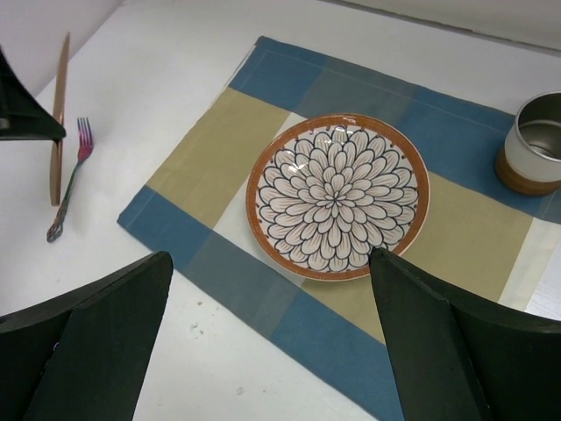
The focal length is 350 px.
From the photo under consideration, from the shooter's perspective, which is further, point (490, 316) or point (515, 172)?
point (515, 172)

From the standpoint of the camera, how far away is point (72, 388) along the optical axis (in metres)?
0.079

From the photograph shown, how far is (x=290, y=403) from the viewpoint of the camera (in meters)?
0.348

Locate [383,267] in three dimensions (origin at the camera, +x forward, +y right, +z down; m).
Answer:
(0.131, 0.038, 0.020)

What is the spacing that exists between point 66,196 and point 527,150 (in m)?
0.596

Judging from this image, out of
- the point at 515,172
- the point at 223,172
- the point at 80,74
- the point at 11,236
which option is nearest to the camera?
the point at 515,172

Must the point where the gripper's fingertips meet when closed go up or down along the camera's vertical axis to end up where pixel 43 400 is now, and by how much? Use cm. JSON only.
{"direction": "down", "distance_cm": 1.9}

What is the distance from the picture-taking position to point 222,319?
398mm

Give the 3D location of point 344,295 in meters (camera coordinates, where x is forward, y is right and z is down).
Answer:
(0.372, 0.067, 0.088)

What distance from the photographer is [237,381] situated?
0.369 m

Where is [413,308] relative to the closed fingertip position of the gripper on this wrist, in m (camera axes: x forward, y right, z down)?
(-0.048, 0.044, 0.009)

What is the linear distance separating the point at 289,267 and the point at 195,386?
167 mm

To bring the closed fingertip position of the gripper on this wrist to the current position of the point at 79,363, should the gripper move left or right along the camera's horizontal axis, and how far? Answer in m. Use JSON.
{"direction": "left", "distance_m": 0.043}

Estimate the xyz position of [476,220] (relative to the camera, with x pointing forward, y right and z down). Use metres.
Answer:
(0.369, 0.209, 0.008)

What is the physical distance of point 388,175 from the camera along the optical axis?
15.85 inches

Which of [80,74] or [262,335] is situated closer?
[262,335]

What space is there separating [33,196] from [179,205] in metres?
0.270

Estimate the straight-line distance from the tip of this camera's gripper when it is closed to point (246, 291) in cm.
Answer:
26.3

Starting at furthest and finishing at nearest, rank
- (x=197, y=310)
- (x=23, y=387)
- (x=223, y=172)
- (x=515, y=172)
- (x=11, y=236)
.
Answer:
(x=11, y=236), (x=223, y=172), (x=197, y=310), (x=515, y=172), (x=23, y=387)

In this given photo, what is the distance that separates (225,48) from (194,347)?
458mm

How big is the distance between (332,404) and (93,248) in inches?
14.56

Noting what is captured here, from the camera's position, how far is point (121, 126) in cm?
55.6

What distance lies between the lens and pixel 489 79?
43.3 cm

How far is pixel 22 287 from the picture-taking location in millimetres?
485

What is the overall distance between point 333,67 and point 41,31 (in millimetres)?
536

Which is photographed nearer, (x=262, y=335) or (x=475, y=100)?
(x=262, y=335)

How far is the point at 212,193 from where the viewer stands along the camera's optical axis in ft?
1.515
